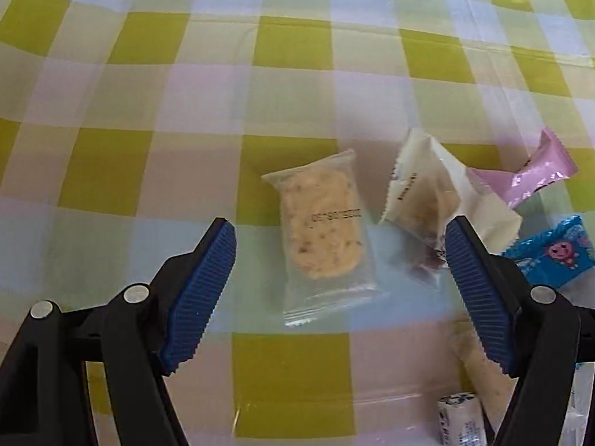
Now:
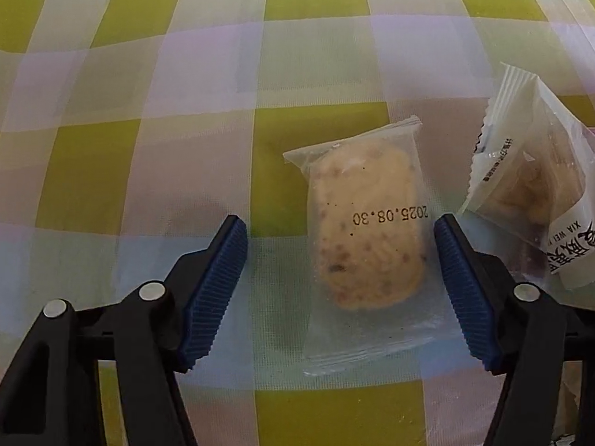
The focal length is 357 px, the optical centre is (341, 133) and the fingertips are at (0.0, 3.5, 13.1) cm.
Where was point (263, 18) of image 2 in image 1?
[252, 63]
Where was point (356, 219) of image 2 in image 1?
[314, 218]
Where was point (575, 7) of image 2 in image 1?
[503, 72]
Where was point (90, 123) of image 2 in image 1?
[107, 129]
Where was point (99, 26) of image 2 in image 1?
[114, 46]
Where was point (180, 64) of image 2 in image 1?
[184, 92]
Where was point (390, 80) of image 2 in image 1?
[342, 123]
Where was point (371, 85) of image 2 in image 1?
[328, 125]
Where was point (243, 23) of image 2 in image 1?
[236, 65]
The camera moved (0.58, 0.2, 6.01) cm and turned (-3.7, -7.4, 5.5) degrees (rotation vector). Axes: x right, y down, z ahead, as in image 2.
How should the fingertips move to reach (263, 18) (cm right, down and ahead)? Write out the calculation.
Same point in image 1: (252, 63)
Lens distortion: too large to triangulate
Estimated depth ≈ 18.0 cm
Right of the camera ≈ -4.1 cm
Down from the camera ≈ -6.1 cm
From the fingertips = (right, down, depth) − fingertips = (-4.1, -6.1, 18.0) − (0.0, 3.5, 13.1) = (-4.1, -9.6, 4.9) cm
Between the fingers? no
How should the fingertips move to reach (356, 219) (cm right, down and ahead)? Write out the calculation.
Same point in image 1: (314, 218)
Lens distortion: small
Corrected for the turn = (314, 218) rotated by (3.7, 7.4, -5.5) degrees = (367, 194)
Parallax in y = 194 − 219 = -25 px
Pixels from centre = 194 − 133 = 61 px
Depth = (focal length × move down − pixels from centre × move ahead) / parallax = (357 × 0.2 − 61 × 6.01) / (-25) = (71.4 − 366.61) / (-25) = -295.21 / (-25) = 11.8 cm
Right of the camera = (x − centre x) × depth / focal length = (356 − 341) × 11.8 / 357 = 0.5 cm
Down from the camera = (y − centre y) × depth / focal length = (219 − 133) × 11.8 / 357 = 2.8 cm
From the fingertips = (right, down, depth) − fingertips = (0.5, 2.8, 11.8) − (0.0, 3.5, 13.1) = (0.5, -0.7, -1.3) cm
Between the fingers? yes
